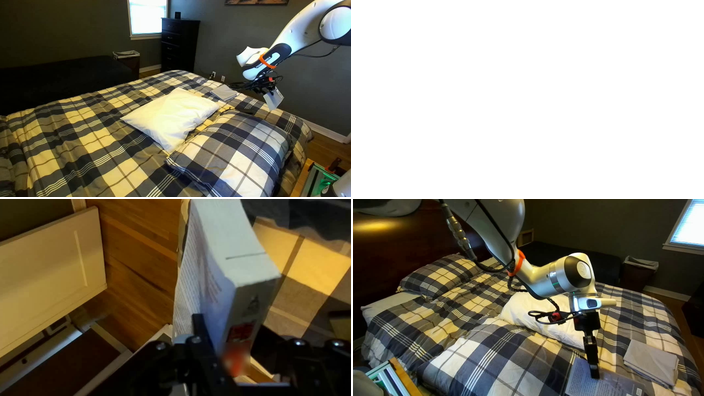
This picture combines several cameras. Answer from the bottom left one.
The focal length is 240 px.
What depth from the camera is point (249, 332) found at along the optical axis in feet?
0.437

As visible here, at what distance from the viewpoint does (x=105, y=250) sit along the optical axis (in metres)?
2.166

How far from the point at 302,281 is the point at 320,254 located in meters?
0.058

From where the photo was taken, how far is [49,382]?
328.8 cm

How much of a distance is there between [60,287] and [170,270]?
985 millimetres

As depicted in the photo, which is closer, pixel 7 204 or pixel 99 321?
pixel 7 204

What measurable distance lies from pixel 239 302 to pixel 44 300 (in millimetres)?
2182

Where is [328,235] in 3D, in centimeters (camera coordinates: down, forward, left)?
(-7.0, 27.4, -17.4)

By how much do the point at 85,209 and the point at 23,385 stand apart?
2770 mm

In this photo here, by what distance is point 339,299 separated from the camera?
394mm

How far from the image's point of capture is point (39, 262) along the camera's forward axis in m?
1.730

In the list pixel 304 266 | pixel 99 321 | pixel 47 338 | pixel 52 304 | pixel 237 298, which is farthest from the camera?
pixel 47 338

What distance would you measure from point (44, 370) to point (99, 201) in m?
2.700

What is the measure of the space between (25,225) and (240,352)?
72.91 inches

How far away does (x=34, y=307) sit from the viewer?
6.427 feet

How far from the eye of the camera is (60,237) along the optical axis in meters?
1.738

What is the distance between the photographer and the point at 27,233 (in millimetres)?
1559

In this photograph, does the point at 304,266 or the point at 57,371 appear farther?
the point at 57,371

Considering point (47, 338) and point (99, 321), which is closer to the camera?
point (99, 321)

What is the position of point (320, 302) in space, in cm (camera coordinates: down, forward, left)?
(0.9, 41.6, -25.1)

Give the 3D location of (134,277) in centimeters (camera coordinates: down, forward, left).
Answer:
(-17.2, 212.6, 36.2)

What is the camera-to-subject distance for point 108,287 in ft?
8.494

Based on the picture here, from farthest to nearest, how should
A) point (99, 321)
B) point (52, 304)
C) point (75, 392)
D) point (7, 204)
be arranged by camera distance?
point (99, 321), point (75, 392), point (52, 304), point (7, 204)
